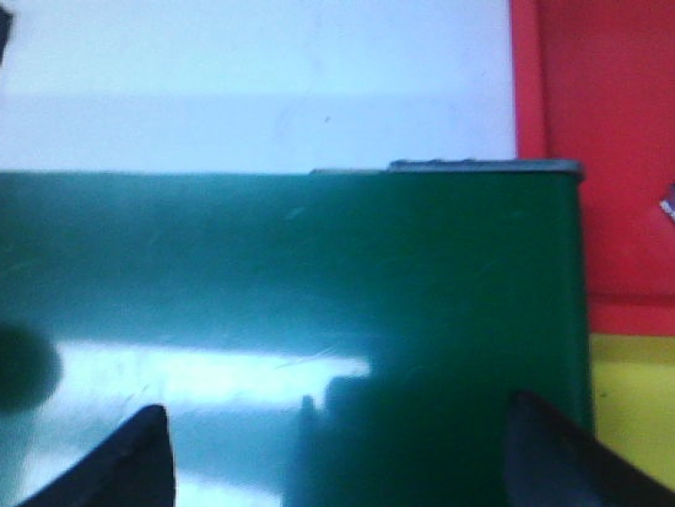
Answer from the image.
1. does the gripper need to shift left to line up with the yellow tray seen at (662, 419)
no
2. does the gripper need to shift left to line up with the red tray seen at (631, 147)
no
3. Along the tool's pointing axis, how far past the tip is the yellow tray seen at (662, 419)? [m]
Depth-wise, along the approach, the yellow tray seen at (662, 419) lies in front of the fingers by 0.150 m.
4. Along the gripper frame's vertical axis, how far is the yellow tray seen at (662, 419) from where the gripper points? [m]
For the arm to point straight at the yellow tray seen at (662, 419), its up/down shift in the end effector's frame is 0.092 m down.
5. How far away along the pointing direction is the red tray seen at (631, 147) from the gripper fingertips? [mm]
The axial distance from the jaws to the red tray seen at (631, 147) is 223 mm.
